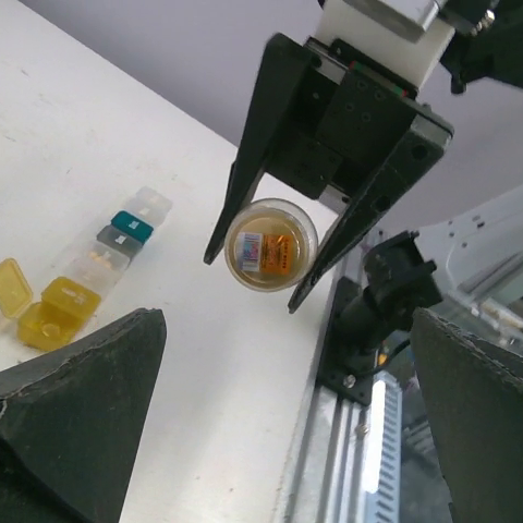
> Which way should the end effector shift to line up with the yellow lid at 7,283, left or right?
left
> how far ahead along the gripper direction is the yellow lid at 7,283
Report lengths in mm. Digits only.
105
